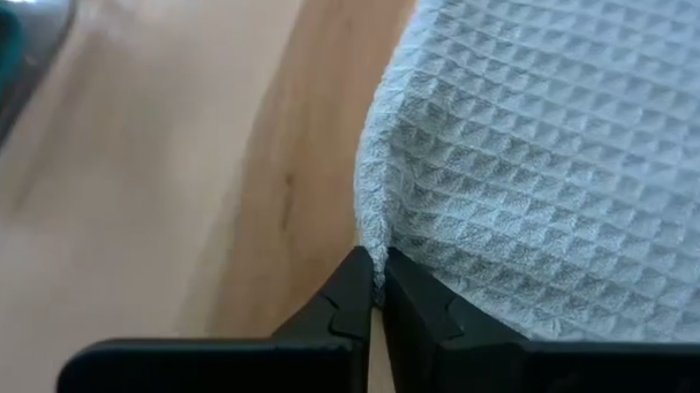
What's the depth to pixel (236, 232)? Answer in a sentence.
From the lens, pixel (236, 232) is about 114 mm away.

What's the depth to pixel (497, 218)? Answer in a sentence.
From the lens, pixel (497, 218) is about 106 mm away.

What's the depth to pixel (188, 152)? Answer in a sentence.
From the lens, pixel (188, 152) is about 119 mm away.

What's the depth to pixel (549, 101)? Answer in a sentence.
From the lens, pixel (549, 101) is about 113 mm away.

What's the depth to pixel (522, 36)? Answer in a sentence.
From the lens, pixel (522, 36) is about 117 mm away.

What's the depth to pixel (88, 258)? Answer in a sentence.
From the lens, pixel (88, 258) is about 116 mm away.

